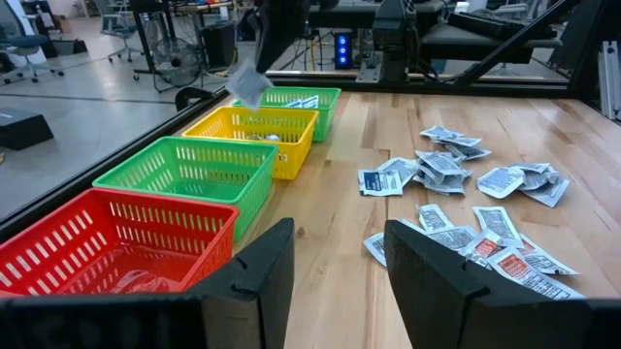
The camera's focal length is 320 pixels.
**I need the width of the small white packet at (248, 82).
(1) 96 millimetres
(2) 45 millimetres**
(2) 45 millimetres

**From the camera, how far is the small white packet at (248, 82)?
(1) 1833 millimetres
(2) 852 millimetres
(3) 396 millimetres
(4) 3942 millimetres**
(3) 396 millimetres

